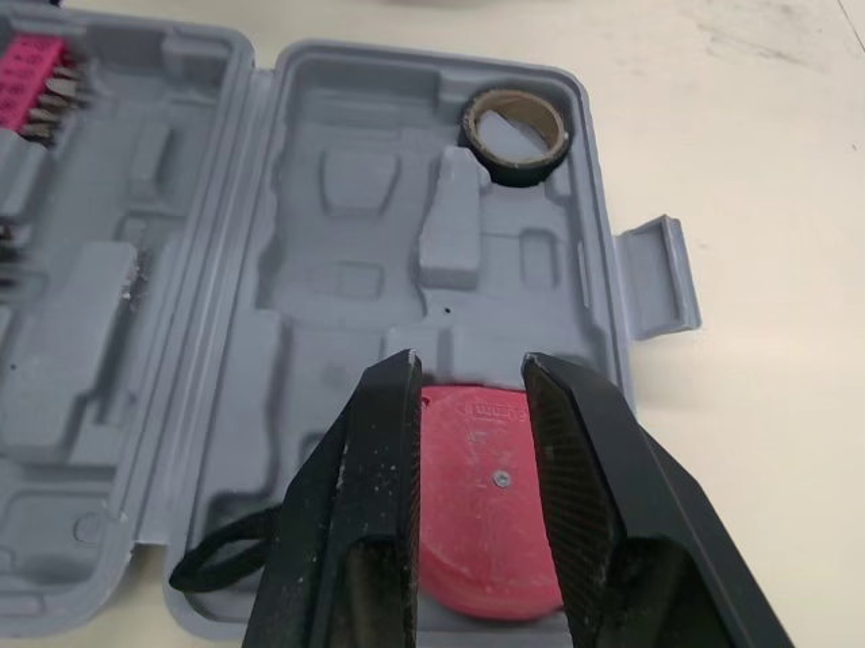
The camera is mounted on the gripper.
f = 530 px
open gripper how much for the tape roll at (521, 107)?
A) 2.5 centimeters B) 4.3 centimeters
B
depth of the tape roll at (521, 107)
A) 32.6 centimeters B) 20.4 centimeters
B
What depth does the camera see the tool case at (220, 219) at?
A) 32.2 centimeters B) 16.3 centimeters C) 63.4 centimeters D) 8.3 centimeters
B
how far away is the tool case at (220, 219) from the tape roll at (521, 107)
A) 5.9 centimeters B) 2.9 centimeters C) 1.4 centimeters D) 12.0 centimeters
D
